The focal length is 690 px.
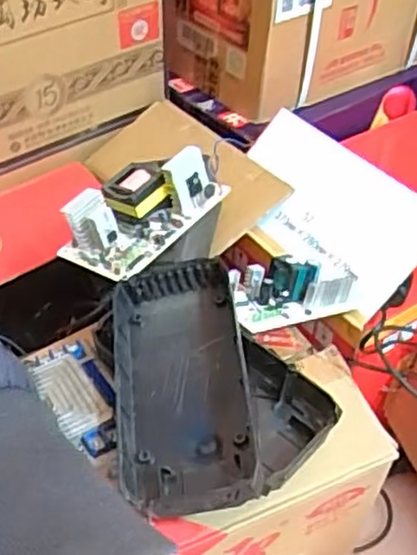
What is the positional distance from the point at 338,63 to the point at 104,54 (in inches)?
12.27

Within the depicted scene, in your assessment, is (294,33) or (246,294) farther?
(294,33)

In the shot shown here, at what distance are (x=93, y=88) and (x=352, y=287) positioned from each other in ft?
1.43

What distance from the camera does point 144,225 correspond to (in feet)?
2.32

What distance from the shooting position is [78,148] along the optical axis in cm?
94.7

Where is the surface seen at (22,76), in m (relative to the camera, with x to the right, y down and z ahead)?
(-0.228, -0.244, 0.840)

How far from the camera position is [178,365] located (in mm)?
581

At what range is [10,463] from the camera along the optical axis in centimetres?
19.8

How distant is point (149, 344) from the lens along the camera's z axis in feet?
1.98

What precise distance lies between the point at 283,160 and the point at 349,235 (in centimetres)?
13.8

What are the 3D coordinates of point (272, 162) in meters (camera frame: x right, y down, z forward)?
(0.075, -0.138, 0.859)

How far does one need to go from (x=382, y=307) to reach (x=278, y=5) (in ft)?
1.24

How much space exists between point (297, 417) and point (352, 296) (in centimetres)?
19.8

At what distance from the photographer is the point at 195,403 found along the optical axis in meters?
0.56

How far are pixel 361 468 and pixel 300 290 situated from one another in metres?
0.20

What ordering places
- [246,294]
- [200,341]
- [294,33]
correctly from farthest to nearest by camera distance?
[294,33] → [246,294] → [200,341]

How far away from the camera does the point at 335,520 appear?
0.65 metres

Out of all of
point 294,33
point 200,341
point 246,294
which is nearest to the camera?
point 200,341

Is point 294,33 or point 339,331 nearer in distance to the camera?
point 339,331

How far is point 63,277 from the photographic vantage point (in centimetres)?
84.9

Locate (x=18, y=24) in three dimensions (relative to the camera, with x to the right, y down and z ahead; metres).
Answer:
(-0.223, -0.294, 0.810)

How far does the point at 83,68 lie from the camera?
2.915 feet

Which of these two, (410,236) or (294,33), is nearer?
(410,236)
